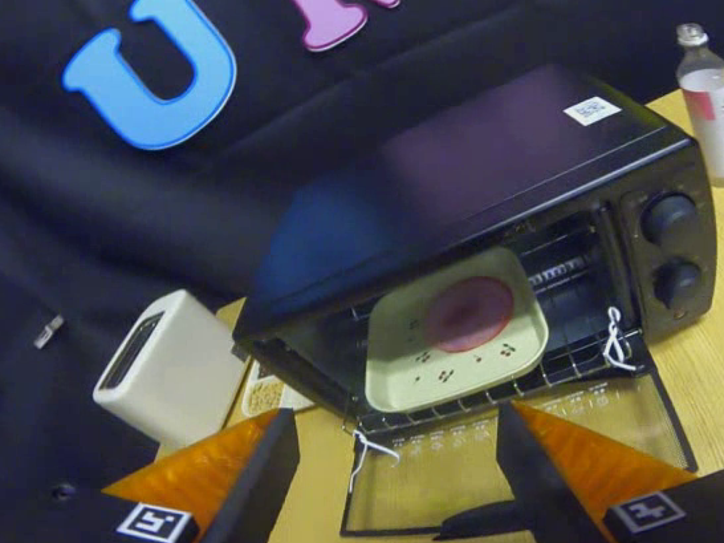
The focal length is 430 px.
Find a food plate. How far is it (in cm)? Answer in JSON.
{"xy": [455, 328], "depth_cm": 33.0}
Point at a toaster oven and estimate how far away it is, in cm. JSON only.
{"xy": [509, 209], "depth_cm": 23.5}
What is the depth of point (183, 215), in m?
0.78
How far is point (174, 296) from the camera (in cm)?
52.2
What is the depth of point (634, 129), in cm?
22.3
